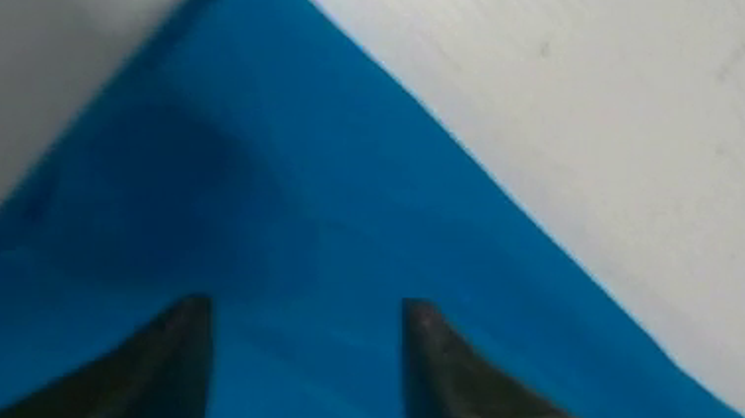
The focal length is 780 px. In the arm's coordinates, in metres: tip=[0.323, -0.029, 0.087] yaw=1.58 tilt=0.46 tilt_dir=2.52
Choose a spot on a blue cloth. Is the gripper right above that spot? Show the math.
Blue cloth: pixel (253, 168)
Going straight down, the gripper lands at: (237, 158)
Error right in the image ≈ 0.004 m
Error up in the image ≈ -0.003 m
Image right, in the arm's axes = (cos(yaw), sin(yaw)) = (cos(1.58), sin(1.58)) = (-0.009, 1.000)
Image up, in the arm's axes = (-sin(yaw), cos(yaw)) = (-1.000, -0.009)
Move = error right × image right + error up × image up = 0.004 × (-0.009, 1.000) + (-0.003) × (-1.000, -0.009) = (0.003, 0.004) m
New position = tip + move = (0.323, -0.029) + (0.003, 0.004) = (0.326, -0.025) m
Distance to move = √(0.003² + 0.004²) = 0.005 m
Lined up (within 0.02 m)? 0.005 < 0.02, so yes
